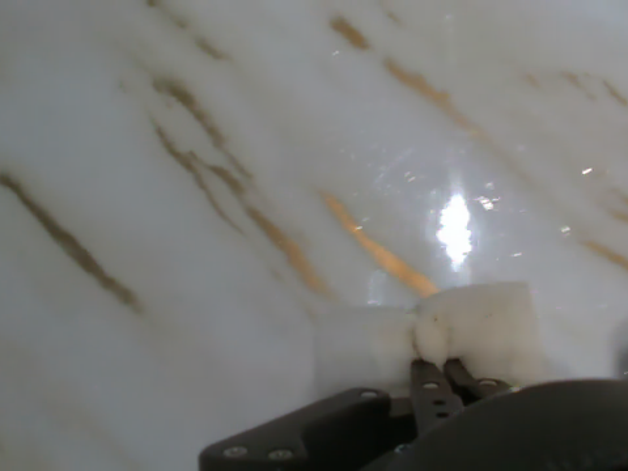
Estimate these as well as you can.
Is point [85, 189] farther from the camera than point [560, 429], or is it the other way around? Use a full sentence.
Checking point [85, 189] against point [560, 429], the farther from the camera turns out to be point [85, 189].
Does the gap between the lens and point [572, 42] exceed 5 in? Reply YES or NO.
YES
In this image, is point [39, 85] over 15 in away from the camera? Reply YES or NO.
NO
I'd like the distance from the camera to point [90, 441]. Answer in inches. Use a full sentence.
From where the picture was taken, point [90, 441] is about 9.3 in away.
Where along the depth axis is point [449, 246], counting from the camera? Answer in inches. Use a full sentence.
From the viewpoint of this photo, point [449, 246] is 8.9 in away.
